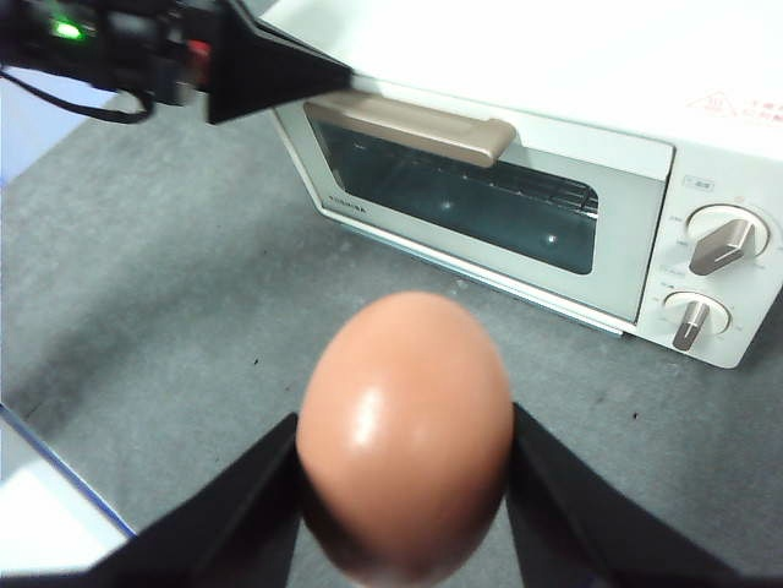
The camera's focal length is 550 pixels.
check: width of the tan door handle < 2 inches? Yes
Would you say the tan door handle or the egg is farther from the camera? The tan door handle
